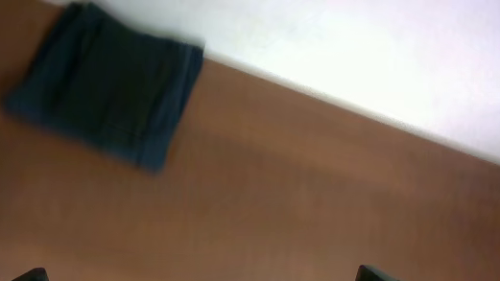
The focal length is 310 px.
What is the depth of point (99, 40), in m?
0.498
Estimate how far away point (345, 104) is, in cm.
63.8
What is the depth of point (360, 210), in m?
0.589
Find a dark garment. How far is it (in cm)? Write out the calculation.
Pixel: (103, 90)
Edge pixels: (36, 53), (182, 111)
Span in pixels = sqrt((182 - 36)^2 + (111 - 53)^2) = 157 px
Physical span: about 25.0 cm
Distance = focal length * physical span / span in pixels = 310 * 25.0 / 157 = 49.4 cm
